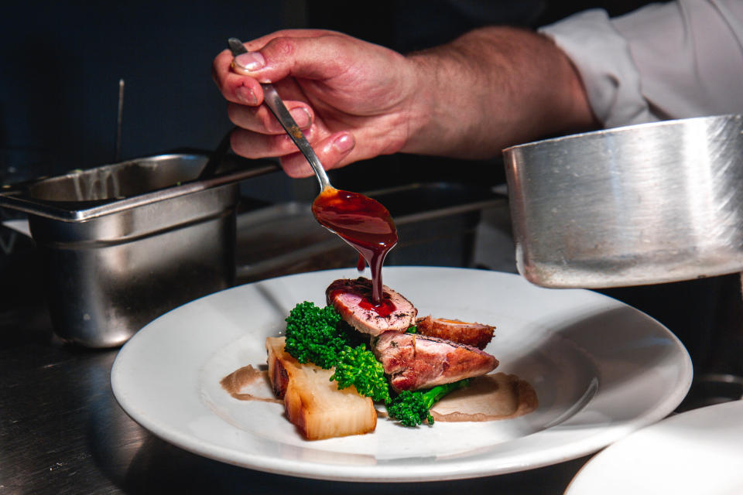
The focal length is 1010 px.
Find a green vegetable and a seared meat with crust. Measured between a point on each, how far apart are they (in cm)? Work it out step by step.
Green vegetable: pixel (334, 349), depth ≈ 54.6 cm
Seared meat with crust: pixel (428, 360), depth ≈ 53.5 cm
Gap in the image plane ≈ 5.0 cm
Depth gap = 54.6 − 53.5 = 1.1 cm
Total distance = √(gap in the image plane² + depth gap²) = √(5.0² + 1.1²) = 5.1 cm
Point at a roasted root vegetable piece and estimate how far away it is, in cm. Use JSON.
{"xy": [316, 397], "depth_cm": 50.8}
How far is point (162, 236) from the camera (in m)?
0.631
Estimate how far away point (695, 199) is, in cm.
41.3
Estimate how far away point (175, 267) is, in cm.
64.3
